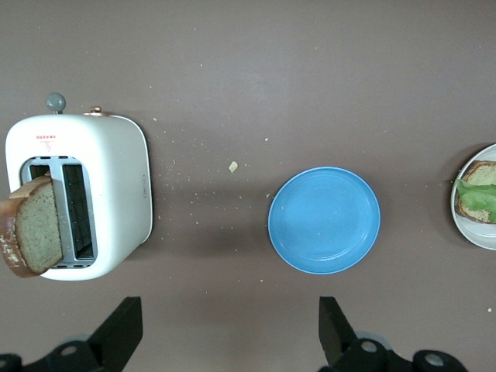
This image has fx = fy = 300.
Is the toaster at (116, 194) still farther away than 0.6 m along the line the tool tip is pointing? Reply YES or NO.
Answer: NO
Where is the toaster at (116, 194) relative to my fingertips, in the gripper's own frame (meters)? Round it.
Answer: 0.17 m to the left / 0.04 m up / 0.24 m forward
